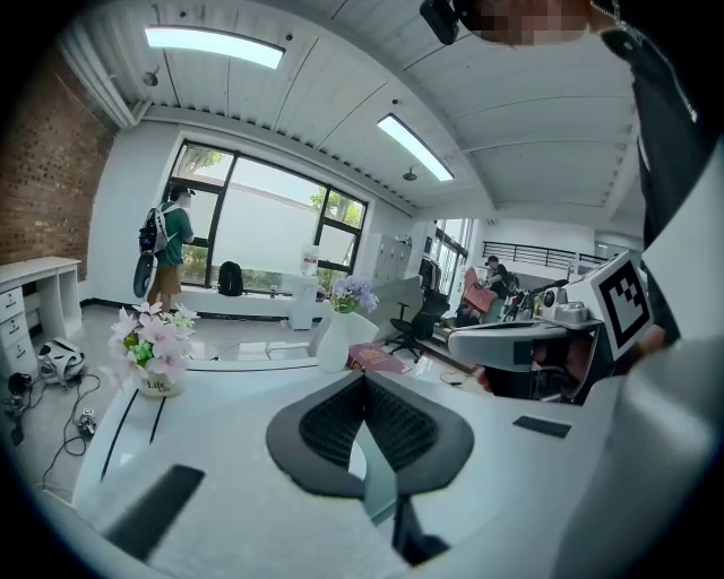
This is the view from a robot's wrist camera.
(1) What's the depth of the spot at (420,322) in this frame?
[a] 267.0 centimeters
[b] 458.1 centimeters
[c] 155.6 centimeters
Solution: [a]
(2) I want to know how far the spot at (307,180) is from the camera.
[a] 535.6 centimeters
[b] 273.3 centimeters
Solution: [b]
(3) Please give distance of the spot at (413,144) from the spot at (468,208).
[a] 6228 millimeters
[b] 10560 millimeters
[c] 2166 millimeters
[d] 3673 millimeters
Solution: [c]
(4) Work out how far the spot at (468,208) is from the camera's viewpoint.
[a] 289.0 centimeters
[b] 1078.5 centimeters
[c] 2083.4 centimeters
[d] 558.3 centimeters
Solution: [a]
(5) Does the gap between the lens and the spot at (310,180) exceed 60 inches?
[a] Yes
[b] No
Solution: [a]
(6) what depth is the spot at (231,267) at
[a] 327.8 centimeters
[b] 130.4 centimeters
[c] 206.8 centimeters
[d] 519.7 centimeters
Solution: [c]
